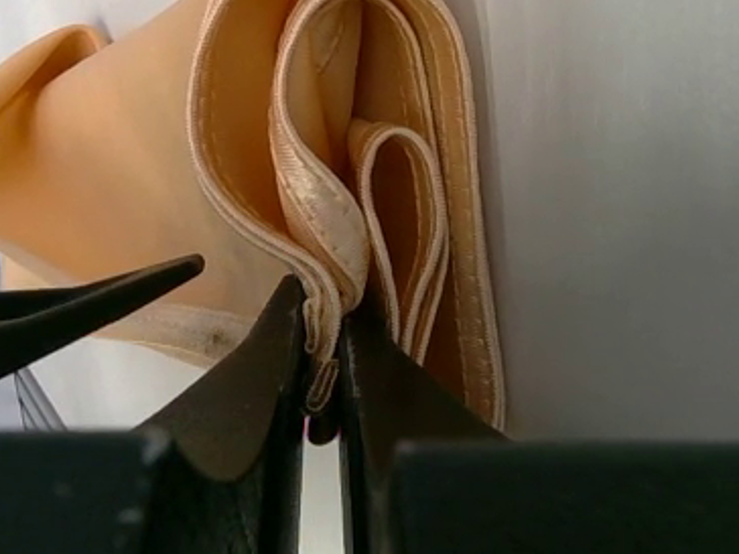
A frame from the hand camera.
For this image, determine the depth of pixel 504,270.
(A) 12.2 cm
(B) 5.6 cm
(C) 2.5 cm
A
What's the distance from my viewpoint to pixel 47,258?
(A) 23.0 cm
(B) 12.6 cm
A
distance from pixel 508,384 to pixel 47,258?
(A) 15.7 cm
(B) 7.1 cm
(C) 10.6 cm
A
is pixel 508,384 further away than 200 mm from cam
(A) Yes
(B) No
B
